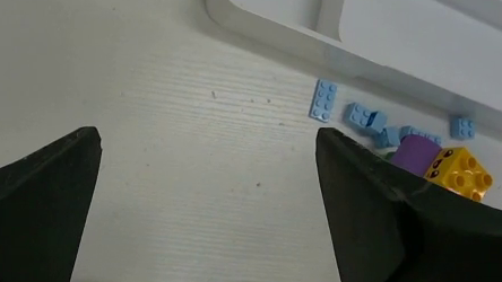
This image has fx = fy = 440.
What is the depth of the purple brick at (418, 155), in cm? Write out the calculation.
Actual size ≈ 2.4 cm
Edge pixels: (400, 145), (430, 162)
Size in the image = sqrt((430 - 400)^2 + (162 - 145)^2) = 34 px
Depth = focal length * actual size / size in the image = 440 * 2.4 / 34 = 31.1 cm
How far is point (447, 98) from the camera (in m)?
0.356
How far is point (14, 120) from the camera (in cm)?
27.6
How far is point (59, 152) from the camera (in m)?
0.115
